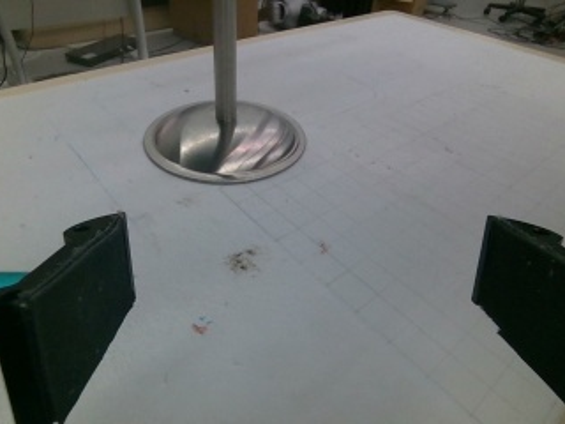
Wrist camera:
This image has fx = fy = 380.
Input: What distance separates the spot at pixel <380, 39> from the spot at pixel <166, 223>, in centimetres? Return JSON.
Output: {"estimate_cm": 51.3}
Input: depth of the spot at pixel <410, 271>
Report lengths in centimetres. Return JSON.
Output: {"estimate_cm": 25.1}
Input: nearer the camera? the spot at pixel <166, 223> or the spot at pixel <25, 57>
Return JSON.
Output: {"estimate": "spot at pixel <166, 223>"}
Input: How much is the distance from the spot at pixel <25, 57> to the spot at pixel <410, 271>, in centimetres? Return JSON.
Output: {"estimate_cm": 247.2}
